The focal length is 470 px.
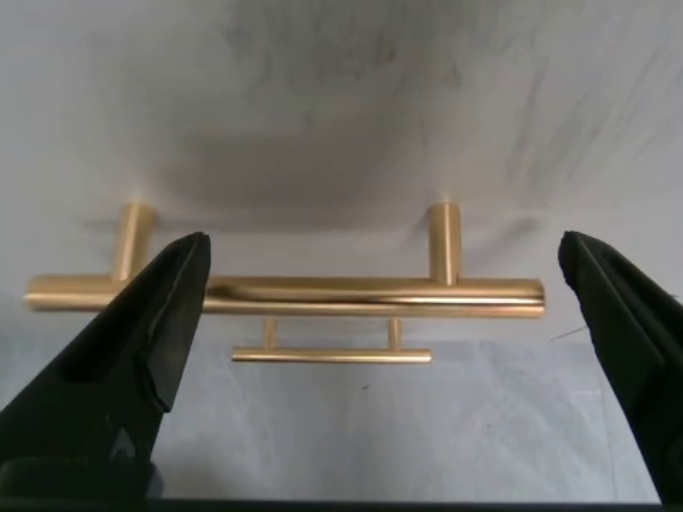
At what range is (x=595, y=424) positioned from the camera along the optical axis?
46.0cm

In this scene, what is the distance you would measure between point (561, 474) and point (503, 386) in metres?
0.097

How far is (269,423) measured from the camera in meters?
0.485

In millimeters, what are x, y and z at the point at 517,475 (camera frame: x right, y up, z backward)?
(172, -216, -450)

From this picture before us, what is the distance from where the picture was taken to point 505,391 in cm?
47.6

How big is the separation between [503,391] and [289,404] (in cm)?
22.2

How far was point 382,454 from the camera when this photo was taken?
0.466 m

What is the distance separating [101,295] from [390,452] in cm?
39.6

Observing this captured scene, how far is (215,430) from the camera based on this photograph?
0.488 m

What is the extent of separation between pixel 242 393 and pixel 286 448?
0.242ft

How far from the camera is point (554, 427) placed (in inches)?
18.17

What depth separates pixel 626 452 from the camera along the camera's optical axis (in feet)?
1.489

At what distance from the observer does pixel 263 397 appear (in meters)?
0.494

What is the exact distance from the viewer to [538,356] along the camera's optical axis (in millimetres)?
485

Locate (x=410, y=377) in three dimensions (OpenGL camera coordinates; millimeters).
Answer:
(73, -128, -487)

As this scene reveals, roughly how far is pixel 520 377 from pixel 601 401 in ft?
0.277

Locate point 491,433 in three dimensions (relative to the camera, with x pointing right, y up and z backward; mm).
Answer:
(151, -179, -464)

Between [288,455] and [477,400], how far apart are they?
201mm
